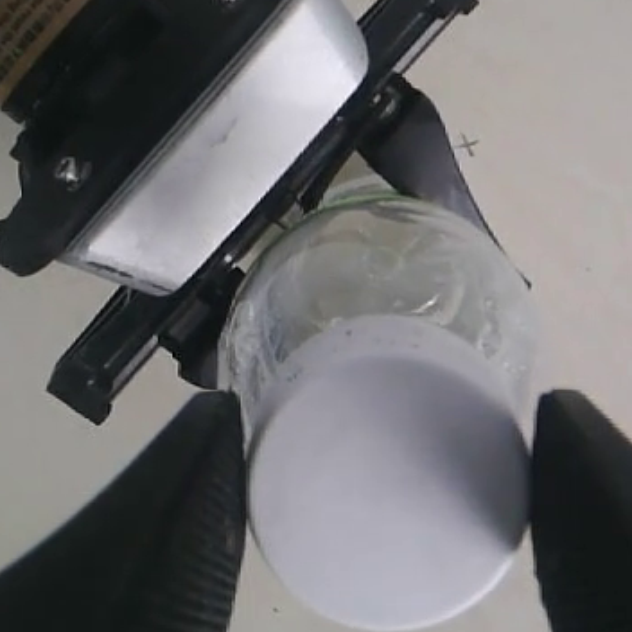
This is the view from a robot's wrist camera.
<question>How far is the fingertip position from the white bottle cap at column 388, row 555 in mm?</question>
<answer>18</answer>
